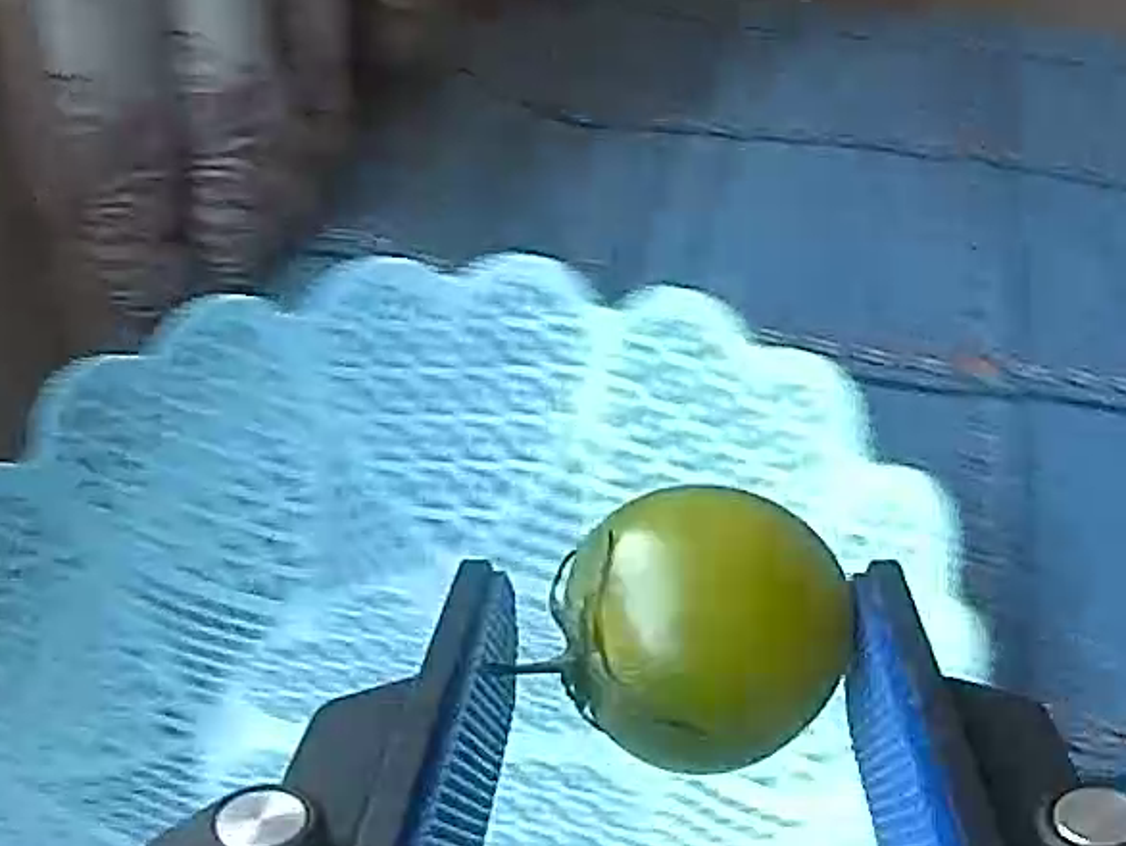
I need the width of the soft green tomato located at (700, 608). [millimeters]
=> 29 mm
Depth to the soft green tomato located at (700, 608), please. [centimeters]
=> 11.1 cm
